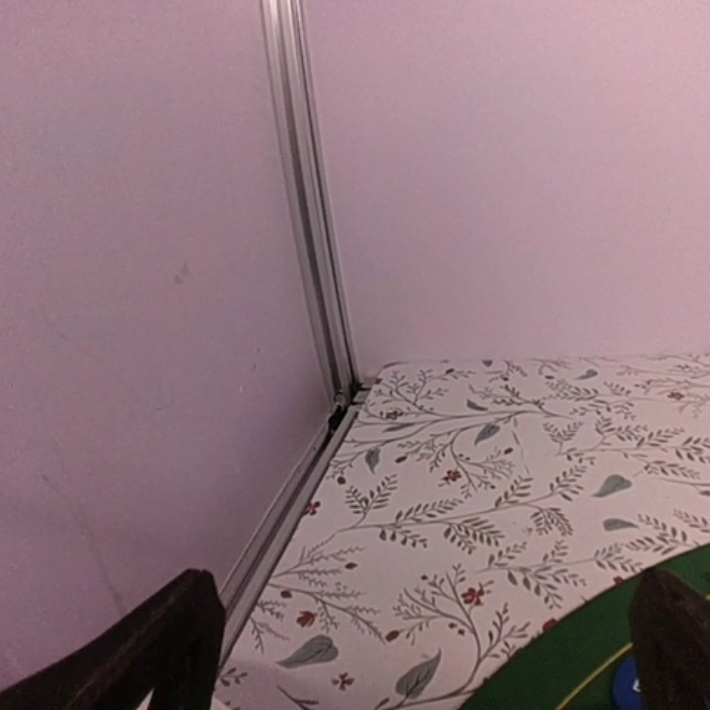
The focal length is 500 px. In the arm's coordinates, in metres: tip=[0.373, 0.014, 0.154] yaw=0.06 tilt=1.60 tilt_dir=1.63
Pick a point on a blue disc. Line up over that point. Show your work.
Blue disc: at (621, 687)
Spot straight below the gripper: below the image
Error right in the image ≈ 0.077 m
Error up in the image ≈ 0.043 m
Image right, in the arm's axes = (cos(yaw), sin(yaw)) = (cos(0.06), sin(0.06)) = (0.998, 0.060)
Image up, in the arm's axes = (-sin(yaw), cos(yaw)) = (-0.060, 0.998)
Move = error right * image right + error up * image up = 0.077 * (0.998, 0.060) + 0.043 * (-0.060, 0.998) = (0.074, 0.048) m
New position = tip + move = (0.373, 0.014) + (0.074, 0.048) = (0.447, 0.062) m
Distance to move = sqrt(0.074^2 + 0.048^2) = 0.088 m
Lined up before the move (within 0.02 m)? 0.088 >= 0.02, so no
